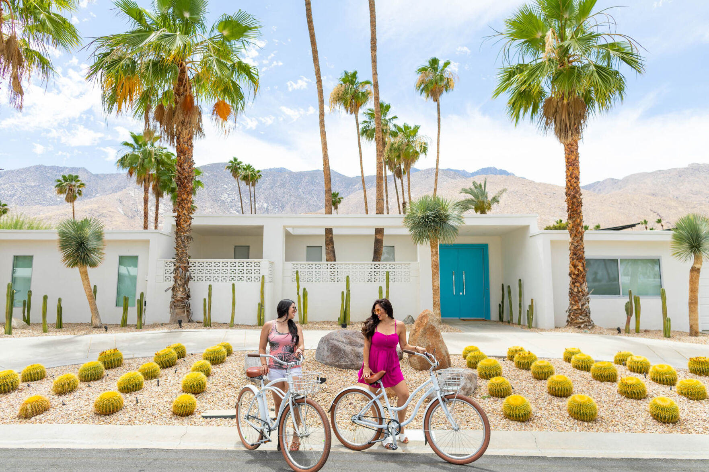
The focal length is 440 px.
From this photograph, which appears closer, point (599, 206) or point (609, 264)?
point (609, 264)

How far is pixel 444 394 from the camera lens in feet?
12.9

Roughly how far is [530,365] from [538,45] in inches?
364

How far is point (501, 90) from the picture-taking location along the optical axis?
12.7 meters

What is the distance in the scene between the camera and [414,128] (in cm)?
2716

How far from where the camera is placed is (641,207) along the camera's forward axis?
73.2 m

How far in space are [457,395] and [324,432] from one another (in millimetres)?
1213

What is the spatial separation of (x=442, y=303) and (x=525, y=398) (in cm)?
1078

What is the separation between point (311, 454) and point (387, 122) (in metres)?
25.0

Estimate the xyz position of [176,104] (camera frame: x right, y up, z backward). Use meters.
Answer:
(-4.84, 3.59, -11.84)

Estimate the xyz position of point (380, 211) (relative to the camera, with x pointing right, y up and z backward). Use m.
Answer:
(1.00, 0.92, -16.66)

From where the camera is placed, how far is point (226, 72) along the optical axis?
435 inches

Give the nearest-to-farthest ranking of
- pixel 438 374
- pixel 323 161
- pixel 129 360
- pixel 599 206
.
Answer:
pixel 438 374
pixel 129 360
pixel 323 161
pixel 599 206

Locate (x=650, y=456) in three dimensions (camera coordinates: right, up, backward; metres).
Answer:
(2.94, -2.19, -4.32)

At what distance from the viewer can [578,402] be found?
5.19 m

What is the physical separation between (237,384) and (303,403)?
10.0 ft

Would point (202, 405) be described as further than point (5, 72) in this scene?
No

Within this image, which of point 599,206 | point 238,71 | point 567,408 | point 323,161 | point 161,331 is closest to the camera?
point 567,408

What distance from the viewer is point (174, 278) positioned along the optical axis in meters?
12.1

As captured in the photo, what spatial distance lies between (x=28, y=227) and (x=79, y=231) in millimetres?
9782

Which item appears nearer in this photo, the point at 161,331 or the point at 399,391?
the point at 399,391

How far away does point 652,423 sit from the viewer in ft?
16.7

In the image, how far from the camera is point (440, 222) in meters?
11.8
